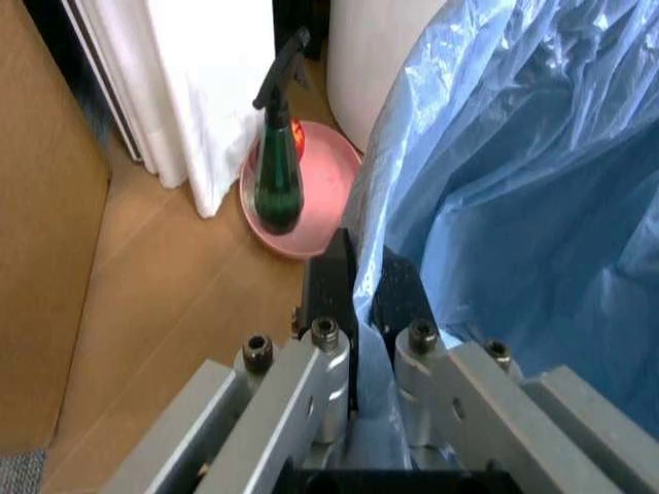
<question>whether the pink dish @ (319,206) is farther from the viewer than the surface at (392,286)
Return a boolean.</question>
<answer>True</answer>
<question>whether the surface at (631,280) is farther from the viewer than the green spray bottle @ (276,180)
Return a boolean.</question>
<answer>False</answer>
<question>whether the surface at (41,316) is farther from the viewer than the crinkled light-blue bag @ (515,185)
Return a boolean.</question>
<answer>True</answer>
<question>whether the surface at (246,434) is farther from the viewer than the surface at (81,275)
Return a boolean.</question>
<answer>False</answer>
